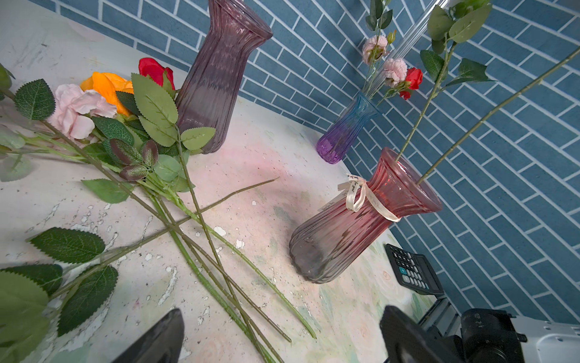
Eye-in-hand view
Judging by the camera image, is 'the gripper is not to the left of the pink bloom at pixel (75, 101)' false or true? -> True
Quick one, camera's view: which side of the pink bloom is closer to the gripper, right or left? -> Right
